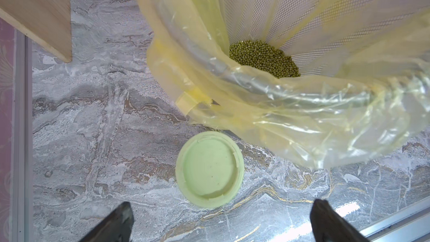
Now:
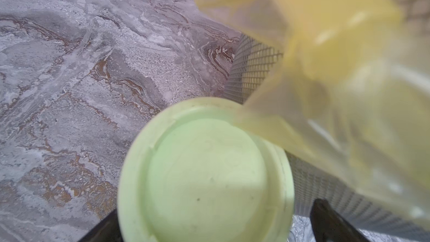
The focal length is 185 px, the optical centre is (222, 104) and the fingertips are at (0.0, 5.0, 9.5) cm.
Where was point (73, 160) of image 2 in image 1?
[140, 160]
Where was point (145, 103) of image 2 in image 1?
[162, 114]
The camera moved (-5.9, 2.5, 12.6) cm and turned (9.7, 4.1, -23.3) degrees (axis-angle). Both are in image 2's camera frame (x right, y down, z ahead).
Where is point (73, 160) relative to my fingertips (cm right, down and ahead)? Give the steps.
Same point in image 1: (140, 160)
Lens distortion: small, but non-square pixels can throw off triangulation
Depth by eye ≈ 19.2 cm
Right of the camera ≈ -15.5 cm
Down from the camera ≈ 5.4 cm
Offset = (right, down, depth) − fingertips = (-15.5, 5.4, 19.2) − (0.0, 5.0, 9.5) = (-15.5, 0.4, 9.7) cm
If I closed now, would that point be between the fingertips? no
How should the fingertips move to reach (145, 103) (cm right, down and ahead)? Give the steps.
Same point in image 1: (162, 114)
Lens distortion: small, but non-square pixels can throw off triangulation
Depth by eye ≈ 23.4 cm
Right of the camera = (x − centre x) × depth ÷ focal length = (145 − 222) × 23.4 ÷ 185 = -9.7 cm
Down from the camera = (y − centre y) × depth ÷ focal length = (103 − 104) × 23.4 ÷ 185 = -0.1 cm
Offset = (right, down, depth) − fingertips = (-9.7, -0.1, 23.4) − (0.0, 5.0, 9.5) = (-9.7, -5.1, 13.9) cm
If I closed now, would that point be between the fingertips? no
